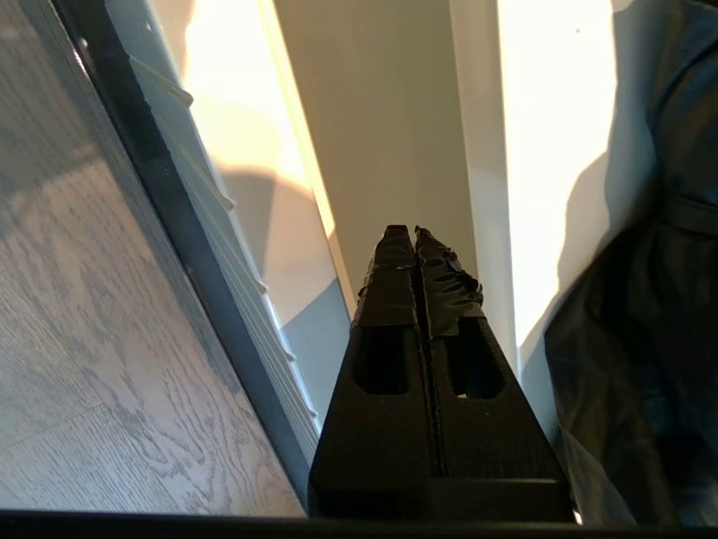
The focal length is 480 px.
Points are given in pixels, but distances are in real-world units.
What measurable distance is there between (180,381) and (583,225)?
21.47 inches

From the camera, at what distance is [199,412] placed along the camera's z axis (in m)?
0.615

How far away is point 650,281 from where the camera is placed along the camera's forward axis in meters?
0.137

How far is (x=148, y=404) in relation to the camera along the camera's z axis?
57.7cm

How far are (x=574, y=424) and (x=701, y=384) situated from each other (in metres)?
0.035

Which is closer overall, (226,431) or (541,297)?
(541,297)

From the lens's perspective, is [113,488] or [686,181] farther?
[113,488]

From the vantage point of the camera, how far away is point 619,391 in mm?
136

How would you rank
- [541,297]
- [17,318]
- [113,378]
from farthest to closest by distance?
[113,378] > [17,318] > [541,297]

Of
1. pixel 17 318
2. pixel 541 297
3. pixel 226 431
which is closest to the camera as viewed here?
pixel 541 297

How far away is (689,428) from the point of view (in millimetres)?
133

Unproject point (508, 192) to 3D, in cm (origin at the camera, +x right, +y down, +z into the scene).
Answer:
(3.9, -2.0, 12.5)

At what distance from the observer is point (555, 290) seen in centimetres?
15.1

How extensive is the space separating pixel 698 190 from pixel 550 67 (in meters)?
0.052

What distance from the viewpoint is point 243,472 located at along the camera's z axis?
27.22 inches

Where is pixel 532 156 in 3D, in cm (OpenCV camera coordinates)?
(4.4, -2.9, 12.2)

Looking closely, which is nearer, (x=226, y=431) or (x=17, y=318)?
(x=17, y=318)

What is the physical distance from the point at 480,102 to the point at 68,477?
64.9cm

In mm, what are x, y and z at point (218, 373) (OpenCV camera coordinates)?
(-176, 129, 605)

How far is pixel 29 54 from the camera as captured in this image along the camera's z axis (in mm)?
398

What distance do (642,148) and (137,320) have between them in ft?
1.695

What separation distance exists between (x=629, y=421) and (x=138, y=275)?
0.490 meters

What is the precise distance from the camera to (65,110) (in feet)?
1.392
